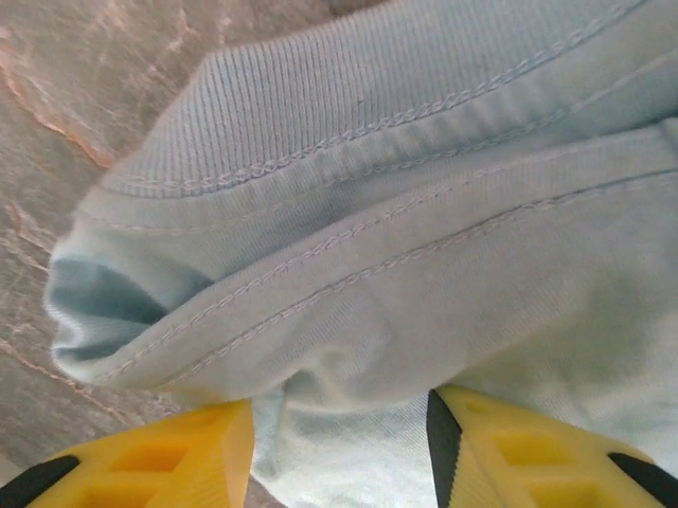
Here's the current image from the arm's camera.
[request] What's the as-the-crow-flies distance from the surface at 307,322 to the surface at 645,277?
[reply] Just about 6.6 cm.
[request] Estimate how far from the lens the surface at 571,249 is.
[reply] Around 7.8 cm.
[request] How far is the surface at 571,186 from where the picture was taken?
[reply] Roughly 7.4 cm.
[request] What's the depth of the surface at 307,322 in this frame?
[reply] About 8.7 cm.
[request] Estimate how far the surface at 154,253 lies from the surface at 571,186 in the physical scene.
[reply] Estimated: 8.3 cm.
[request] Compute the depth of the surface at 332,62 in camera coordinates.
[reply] Looks like 7.0 cm.
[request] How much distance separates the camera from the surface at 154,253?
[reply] Approximately 8.8 cm.
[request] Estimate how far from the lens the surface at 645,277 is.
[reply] Around 7.9 cm.
